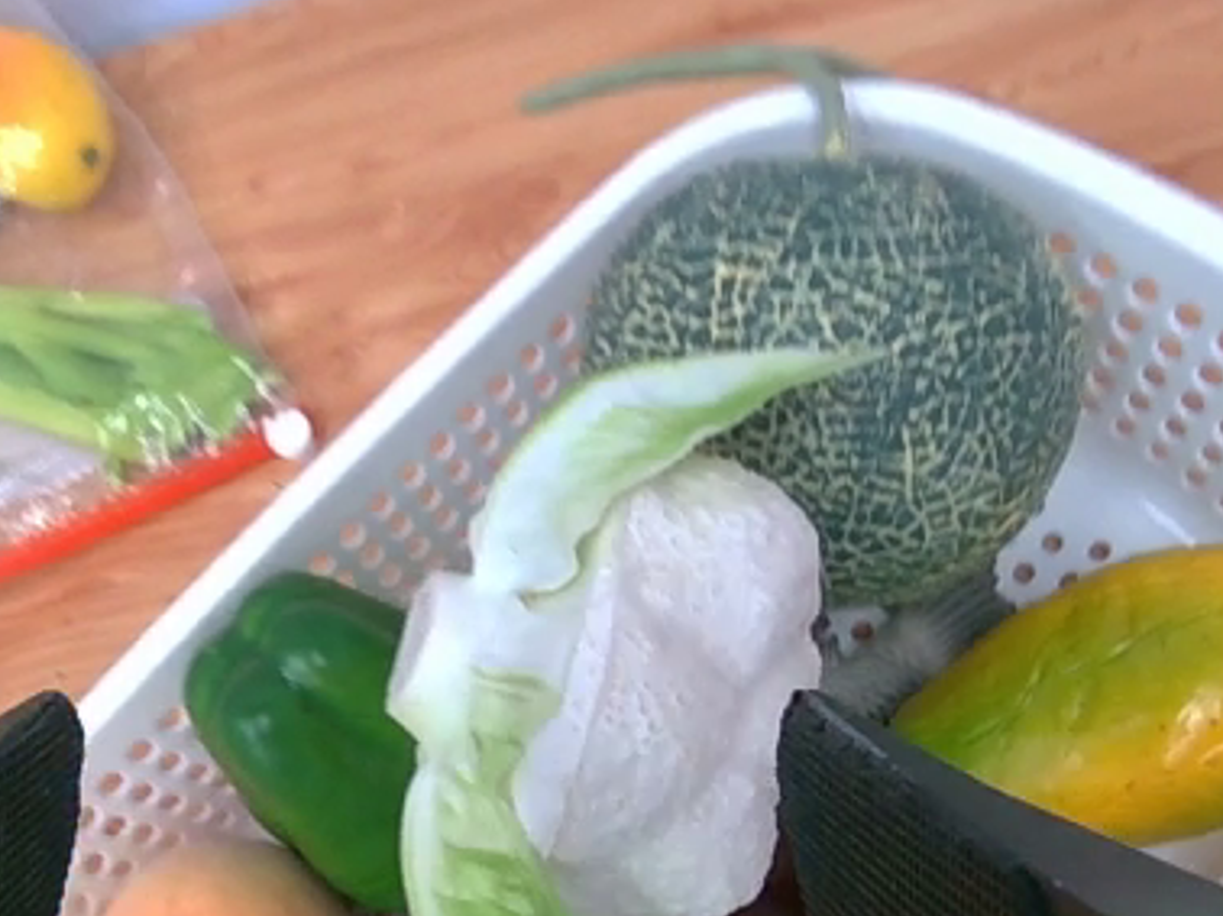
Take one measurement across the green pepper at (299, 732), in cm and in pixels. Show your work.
True span: about 6.9 cm
Edges: (299, 574), (299, 852)
Span in the image = 852 - 574 = 278 px
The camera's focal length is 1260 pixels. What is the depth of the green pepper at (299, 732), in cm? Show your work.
Depth = focal length * true span / span in the image = 1260 * 6.9 / 278 = 31.3 cm
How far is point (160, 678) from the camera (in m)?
0.325
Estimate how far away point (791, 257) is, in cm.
26.6
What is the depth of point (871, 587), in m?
0.288
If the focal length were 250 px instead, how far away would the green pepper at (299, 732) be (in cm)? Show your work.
Depth = focal length * true span / span in the image = 250 * 6.9 / 278 = 6.2 cm
